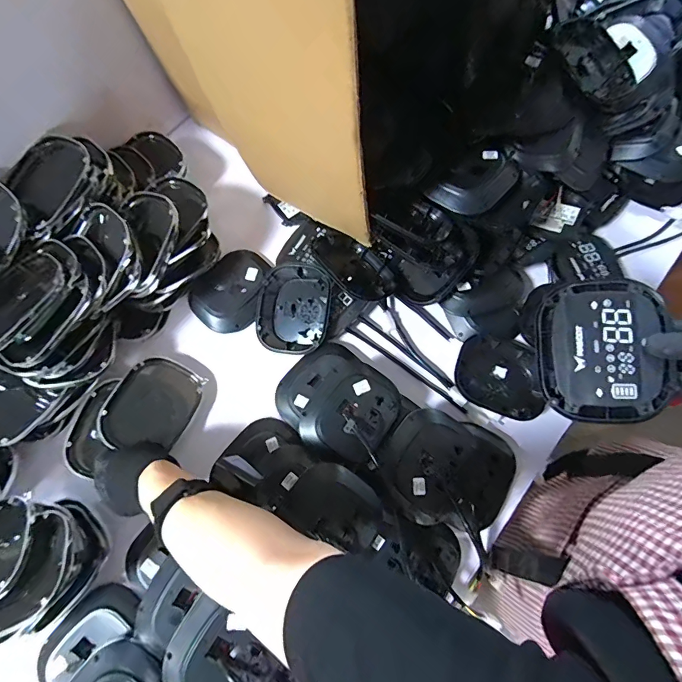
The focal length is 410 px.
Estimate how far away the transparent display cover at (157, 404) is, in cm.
59.6
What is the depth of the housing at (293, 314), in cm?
65.1
